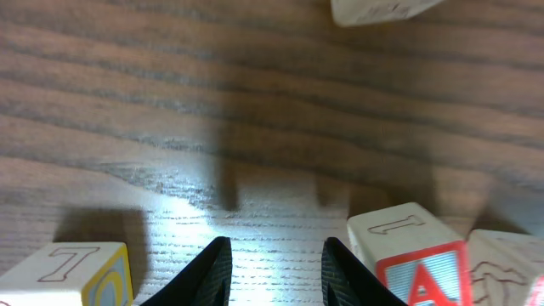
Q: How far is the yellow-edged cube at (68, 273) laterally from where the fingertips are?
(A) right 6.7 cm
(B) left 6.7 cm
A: (B)
